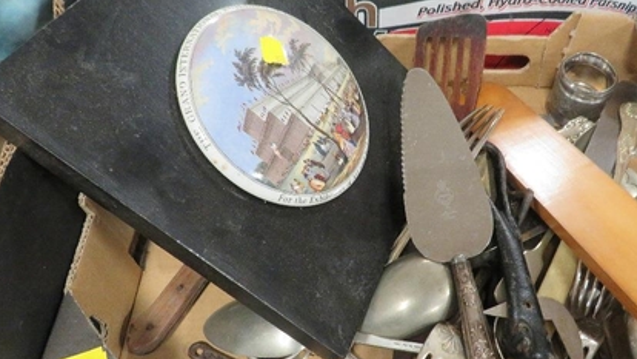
A straight line from the tarnished silverware near column 454, row 238 to the silver spoon near column 279, row 345 would be 12.6 cm long.
The range from the camera to point column 346, row 116 is 50.3 cm.
The direct distance between point column 297, row 40 and the pratt ware pot lid near column 273, row 105 works out to 5.4 cm.
